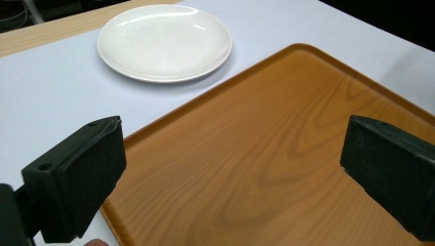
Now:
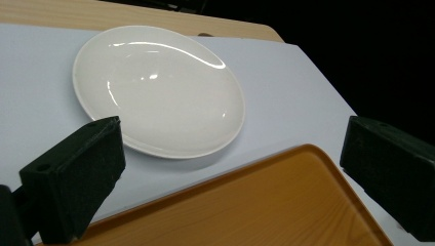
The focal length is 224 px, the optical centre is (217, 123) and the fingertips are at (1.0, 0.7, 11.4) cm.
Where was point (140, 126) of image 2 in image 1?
[156, 70]
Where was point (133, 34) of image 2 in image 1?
[132, 14]
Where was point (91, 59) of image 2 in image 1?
[108, 38]
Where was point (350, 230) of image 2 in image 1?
[348, 91]
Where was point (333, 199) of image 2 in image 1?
[328, 76]
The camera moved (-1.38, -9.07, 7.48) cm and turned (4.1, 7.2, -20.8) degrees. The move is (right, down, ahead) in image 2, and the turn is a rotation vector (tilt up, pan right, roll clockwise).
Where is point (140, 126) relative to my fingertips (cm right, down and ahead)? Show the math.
Match in image 1: (156, 70)
Lens distortion: small
With the camera's turn undone = (156, 70) rotated by (-4.1, -7.2, 20.8) degrees = (147, 61)
Parallax in y = 61 - 126 = -65 px
Pixels from centre = 61 - 123 = -62 px
Depth = (focal length * move down - pixels from centre * move ahead) / parallax = (224 * (-9.07) - (-62) * 7.48) / (-65) = (-2031.68 - (-463.76)) / (-65) = -1567.92 / (-65) = 24.1 cm
Right of the camera = (x - centre x) * depth / focal length = (140 - 217) * 24.1 / 224 = -8.3 cm
Down from the camera = (y - centre y) * depth / focal length = (126 - 123) * 24.1 / 224 = 0.3 cm
Offset = (right, down, depth) - fingertips = (-8.3, 0.3, 24.1) - (1.0, 0.7, 11.4) = (-9.3, -0.4, 12.7) cm
If I closed now, would that point be between the fingertips? no
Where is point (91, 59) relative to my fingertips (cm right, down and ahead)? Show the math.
Match in image 1: (108, 38)
Lens distortion: small
With the camera's turn undone = (108, 38) rotated by (-4.1, -7.2, 20.8) degrees = (112, 12)
Parallax in y = 12 - 59 = -47 px
Pixels from centre = 12 - 123 = -111 px
Depth = (focal length * move down - pixels from centre * move ahead) / parallax = (224 * (-9.07) - (-111) * 7.48) / (-47) = (-2031.68 - (-830.28)) / (-47) = -1201.4 / (-47) = 25.6 cm
Right of the camera ≈ -14.6 cm
Down from the camera ≈ -7.3 cm
Offset = (right, down, depth) - fingertips = (-14.6, -7.3, 25.6) - (1.0, 0.7, 11.4) = (-15.6, -8.0, 14.2) cm
If I closed now, would that point be between the fingertips? no
